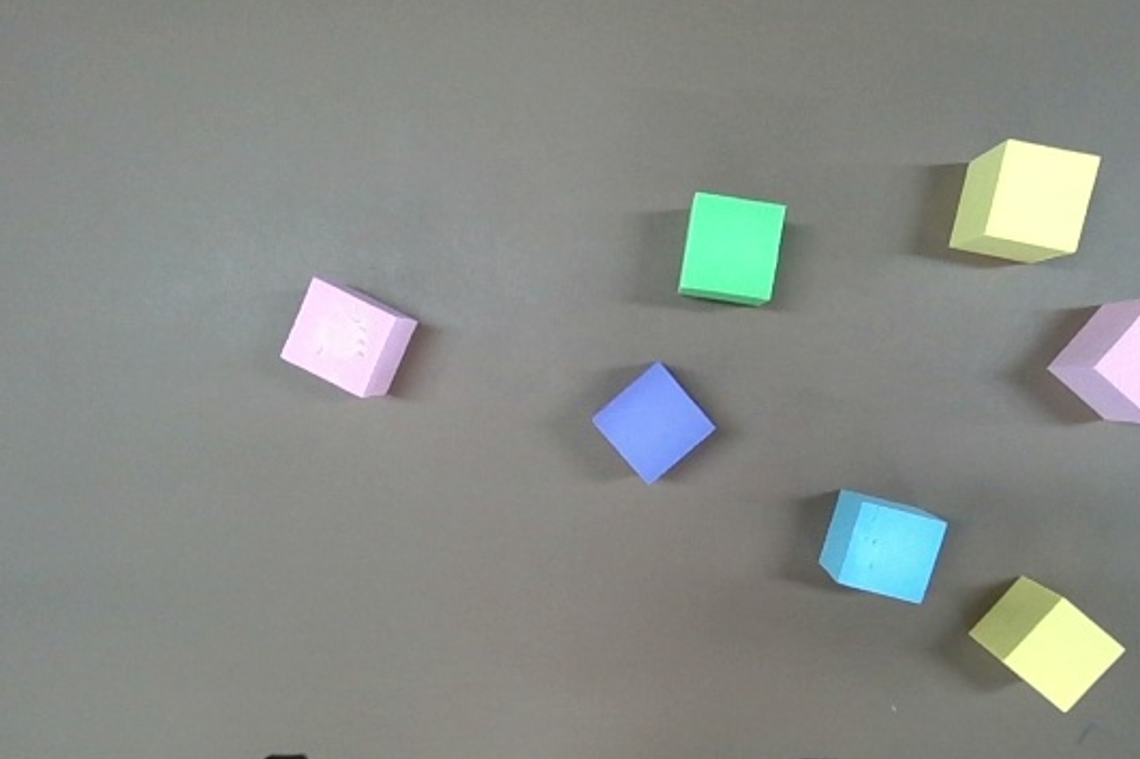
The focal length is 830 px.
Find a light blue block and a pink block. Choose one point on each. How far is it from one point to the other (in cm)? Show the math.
Light blue block: at (882, 548), depth: about 56.9 cm
Pink block: at (349, 341), depth: about 55.9 cm
Difference across the image: about 38.9 cm
Depth difference = 56.9 - 55.9 = 1.0 cm
Straight-line distance = sqrt(difference across the image^2 + depth difference^2) = sqrt(38.9^2 + 1.0^2) = 38.9 cm
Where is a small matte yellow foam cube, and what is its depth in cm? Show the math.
Pixel: (1034, 629)
Opposite edges: (1020, 674), (1074, 608)
Apparent span = sqrt((1074 - 1020)^2 + (674 - 608)^2) = 85 px
Real span: about 5.8 cm
Distance = focal length * real span / apparent span = 830 * 5.8 / 85 = 56.6 cm
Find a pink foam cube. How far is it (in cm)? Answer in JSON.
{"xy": [1134, 362], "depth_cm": 54.0}
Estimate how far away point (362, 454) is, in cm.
63.1
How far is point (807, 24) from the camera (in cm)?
57.4
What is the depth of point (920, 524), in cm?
56.6
